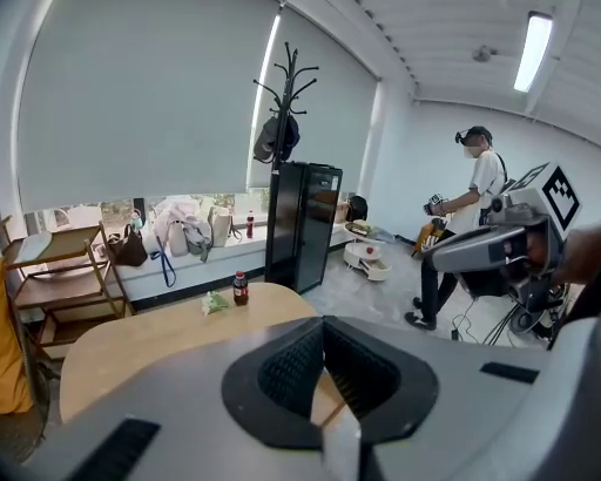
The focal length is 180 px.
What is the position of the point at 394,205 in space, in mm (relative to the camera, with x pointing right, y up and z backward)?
(1746, 632, -2954)

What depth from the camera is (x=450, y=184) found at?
2214 mm

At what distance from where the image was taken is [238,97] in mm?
1104

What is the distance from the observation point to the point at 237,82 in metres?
1.038

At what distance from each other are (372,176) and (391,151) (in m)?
0.597

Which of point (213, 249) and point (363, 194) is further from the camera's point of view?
point (363, 194)

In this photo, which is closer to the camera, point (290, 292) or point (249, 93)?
point (290, 292)

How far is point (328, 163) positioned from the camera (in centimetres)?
190.8

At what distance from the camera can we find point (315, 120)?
1557 millimetres

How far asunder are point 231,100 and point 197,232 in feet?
3.348

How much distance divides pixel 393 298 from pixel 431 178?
224.3 centimetres

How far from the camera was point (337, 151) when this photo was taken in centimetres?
192.5

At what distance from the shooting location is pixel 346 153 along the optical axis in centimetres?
203.5

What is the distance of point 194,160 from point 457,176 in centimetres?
346.8

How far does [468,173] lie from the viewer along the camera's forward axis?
1955mm

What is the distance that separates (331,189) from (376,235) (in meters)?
0.883

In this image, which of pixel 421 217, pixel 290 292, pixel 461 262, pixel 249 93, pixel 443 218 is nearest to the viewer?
pixel 461 262

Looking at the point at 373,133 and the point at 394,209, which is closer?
the point at 373,133

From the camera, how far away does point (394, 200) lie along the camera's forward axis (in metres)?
2.935

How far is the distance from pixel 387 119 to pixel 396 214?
1.683 metres

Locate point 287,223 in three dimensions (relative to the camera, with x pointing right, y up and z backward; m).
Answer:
(-0.093, 0.116, -1.206)

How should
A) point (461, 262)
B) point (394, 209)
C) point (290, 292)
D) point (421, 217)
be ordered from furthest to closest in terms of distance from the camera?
point (394, 209) > point (421, 217) > point (290, 292) > point (461, 262)

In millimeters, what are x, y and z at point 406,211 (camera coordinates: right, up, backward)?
(1916, 506, -2831)
